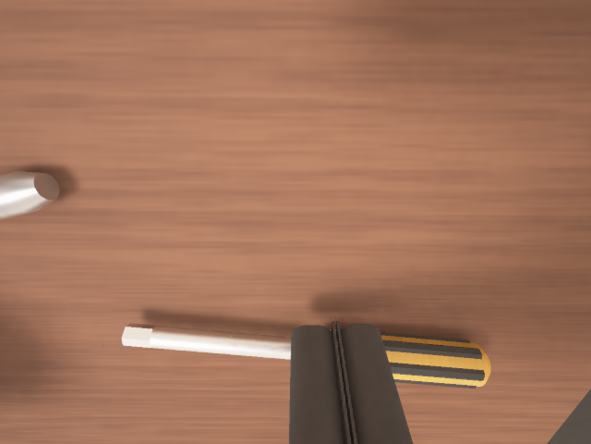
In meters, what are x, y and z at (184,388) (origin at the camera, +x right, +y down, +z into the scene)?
(-0.051, 0.076, 0.141)

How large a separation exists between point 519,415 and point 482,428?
0.019m

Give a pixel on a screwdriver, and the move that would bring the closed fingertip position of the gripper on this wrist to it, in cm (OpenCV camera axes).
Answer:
[400,348], offset (2.5, 0.9, 0.7)

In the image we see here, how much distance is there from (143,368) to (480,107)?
15.7cm

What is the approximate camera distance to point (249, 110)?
0.081 meters

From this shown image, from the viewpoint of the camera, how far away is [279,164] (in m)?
0.088

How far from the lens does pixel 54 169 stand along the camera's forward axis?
0.089 m

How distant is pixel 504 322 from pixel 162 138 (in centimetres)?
13.8

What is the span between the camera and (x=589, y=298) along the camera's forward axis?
11.4cm

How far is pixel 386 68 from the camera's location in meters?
0.076

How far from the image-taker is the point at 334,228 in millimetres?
99

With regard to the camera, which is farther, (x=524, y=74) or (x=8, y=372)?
(x=8, y=372)

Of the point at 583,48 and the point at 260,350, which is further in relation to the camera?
the point at 260,350

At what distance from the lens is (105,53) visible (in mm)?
74

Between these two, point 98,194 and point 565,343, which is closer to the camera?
point 98,194

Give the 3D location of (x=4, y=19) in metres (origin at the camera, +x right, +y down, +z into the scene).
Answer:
(-0.067, -0.046, 0.071)

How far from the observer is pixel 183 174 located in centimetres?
9.0

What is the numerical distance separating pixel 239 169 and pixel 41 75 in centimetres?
5.3
